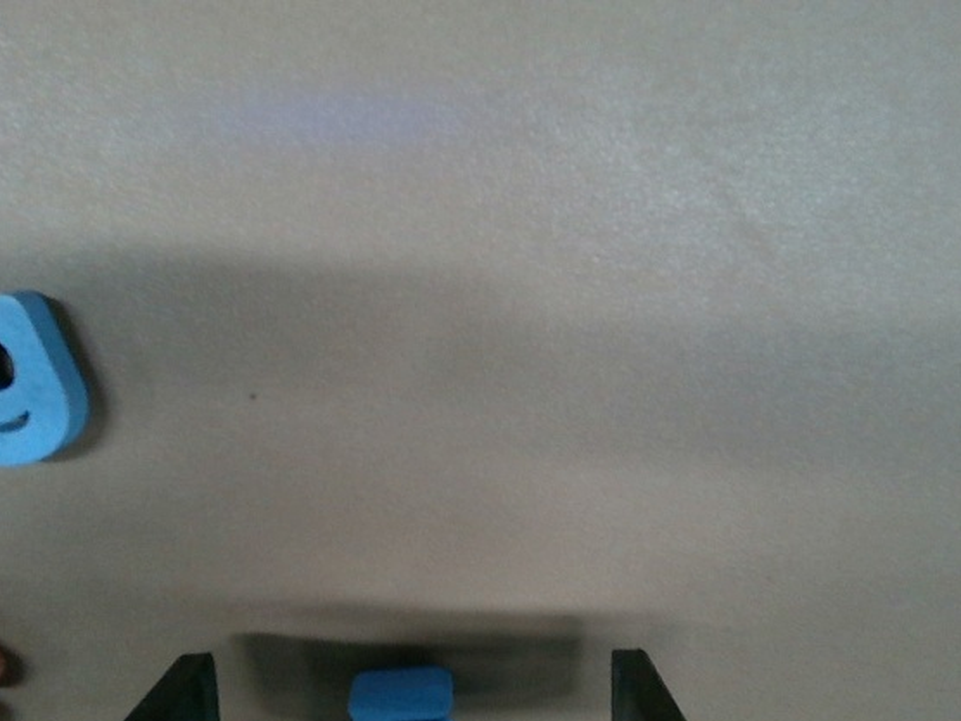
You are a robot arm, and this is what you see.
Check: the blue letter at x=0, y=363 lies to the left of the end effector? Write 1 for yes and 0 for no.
1

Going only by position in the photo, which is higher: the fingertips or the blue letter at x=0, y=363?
the blue letter at x=0, y=363

